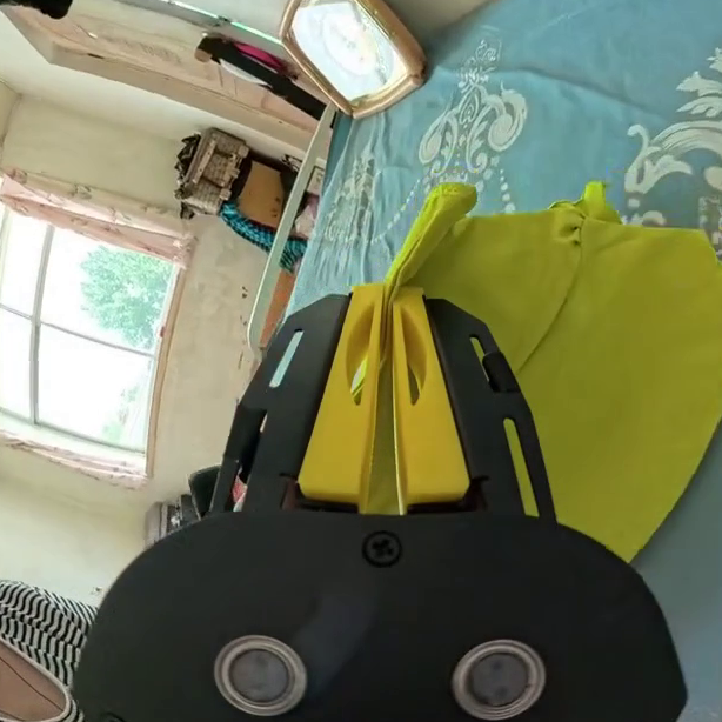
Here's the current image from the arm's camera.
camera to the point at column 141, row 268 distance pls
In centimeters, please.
371.0 centimeters.

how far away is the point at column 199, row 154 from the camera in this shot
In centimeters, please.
244.0 centimeters.

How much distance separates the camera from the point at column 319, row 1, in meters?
0.627 meters.

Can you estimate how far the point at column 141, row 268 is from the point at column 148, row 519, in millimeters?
3904 millimeters.

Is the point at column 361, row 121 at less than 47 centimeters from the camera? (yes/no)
No.

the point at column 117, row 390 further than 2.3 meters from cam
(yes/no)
Yes.

